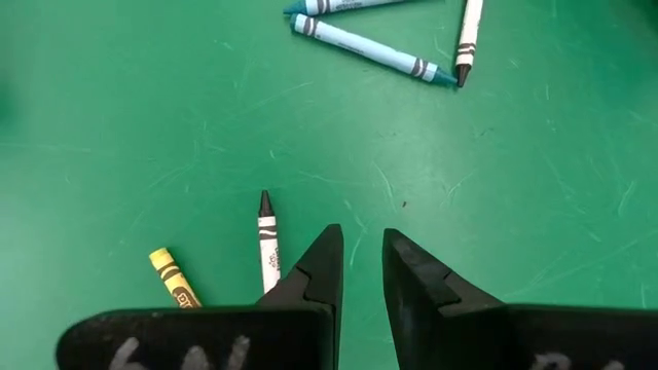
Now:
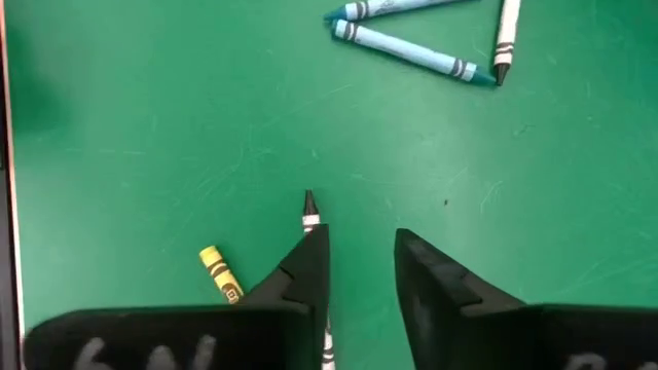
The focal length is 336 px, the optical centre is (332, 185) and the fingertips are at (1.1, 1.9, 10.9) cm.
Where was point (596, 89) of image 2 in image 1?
[554, 93]
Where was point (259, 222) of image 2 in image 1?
[213, 223]
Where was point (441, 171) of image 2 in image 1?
[401, 172]
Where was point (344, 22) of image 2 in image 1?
[304, 16]
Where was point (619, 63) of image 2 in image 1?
[576, 67]
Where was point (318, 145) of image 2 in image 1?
[276, 144]
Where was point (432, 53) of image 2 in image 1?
[394, 52]
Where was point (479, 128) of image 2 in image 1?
[439, 130]
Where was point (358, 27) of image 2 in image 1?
[318, 22]
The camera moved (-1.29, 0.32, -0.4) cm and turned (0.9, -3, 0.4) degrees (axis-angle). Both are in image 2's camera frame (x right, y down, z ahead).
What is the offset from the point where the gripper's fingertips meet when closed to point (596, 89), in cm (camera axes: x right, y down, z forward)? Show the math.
Match in image 1: (554, 93)
Lens distortion: small
With the camera's turn undone = (554, 93) rotated by (-0.9, 3, -0.4) degrees = (578, 94)
Shift in x = 578 - 596 = -18 px
Pixels from centre = 578 - 332 = 246 px
Depth = (focal length * move right - pixels from centre * move ahead) / shift = (336 * (-1.29) - 246 * (-0.4)) / (-18) = (-433.44 - (-98.4)) / (-18) = -335.04 / (-18) = 18.6 cm
Right of the camera: about 14.9 cm
Down from the camera: about -5.4 cm
From the fingertips = (right, down, depth) - fingertips = (14.9, -5.4, 18.6) - (1.1, 1.9, 10.9) = (13.8, -7.3, 7.7) cm
Between the fingers? no
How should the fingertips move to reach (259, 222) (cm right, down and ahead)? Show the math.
Match in image 1: (213, 223)
Lens distortion: small
With the camera's turn undone = (213, 223) rotated by (-0.9, 3, -0.4) degrees = (233, 228)
Shift in x = 233 - 259 = -26 px
Pixels from centre = 233 - 332 = -99 px
Depth = (focal length * move right - pixels from centre * move ahead) / shift = (336 * (-1.29) - (-99) * (-0.4)) / (-26) = (-433.44 - 39.6) / (-26) = -473.04 / (-26) = 18.2 cm
Right of the camera = (x - centre x) * depth / focal length = (259 - 332) * 18.2 / 336 = -4.0 cm
Down from the camera = (y - centre y) * depth / focal length = (222 - 185) * 18.2 / 336 = 2.0 cm
From the fingertips = (right, down, depth) - fingertips = (-4.0, 2.0, 18.2) - (1.1, 1.9, 10.9) = (-5.1, 0.1, 7.3) cm
Between the fingers? no
